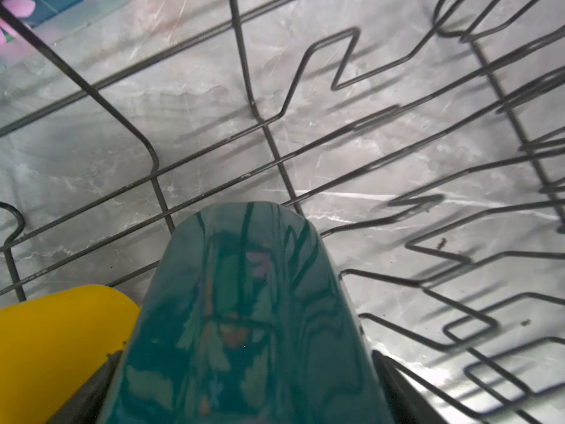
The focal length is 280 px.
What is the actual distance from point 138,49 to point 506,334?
0.320 m

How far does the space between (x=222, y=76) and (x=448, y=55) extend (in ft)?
0.532

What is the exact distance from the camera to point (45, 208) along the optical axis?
18.8 cm

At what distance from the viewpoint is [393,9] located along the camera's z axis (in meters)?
0.212

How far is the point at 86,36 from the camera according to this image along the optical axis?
0.199m

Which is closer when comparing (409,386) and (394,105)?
(409,386)

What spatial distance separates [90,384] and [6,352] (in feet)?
0.203

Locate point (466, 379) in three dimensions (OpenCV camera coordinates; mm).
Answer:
(118, 102, 195)

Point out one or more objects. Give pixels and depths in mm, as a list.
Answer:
- yellow mug [0,357]: 84 mm

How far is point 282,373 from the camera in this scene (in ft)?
0.184

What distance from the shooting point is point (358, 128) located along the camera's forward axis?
0.201 m

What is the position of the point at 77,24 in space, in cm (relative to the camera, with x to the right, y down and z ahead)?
(-17.2, -14.8, 21.1)

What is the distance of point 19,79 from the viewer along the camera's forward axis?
0.634ft

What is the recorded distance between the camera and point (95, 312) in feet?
0.448

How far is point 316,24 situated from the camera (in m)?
0.208

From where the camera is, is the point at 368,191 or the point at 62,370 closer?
the point at 62,370

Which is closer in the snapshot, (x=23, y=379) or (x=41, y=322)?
(x=23, y=379)

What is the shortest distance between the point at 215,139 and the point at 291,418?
0.178 meters
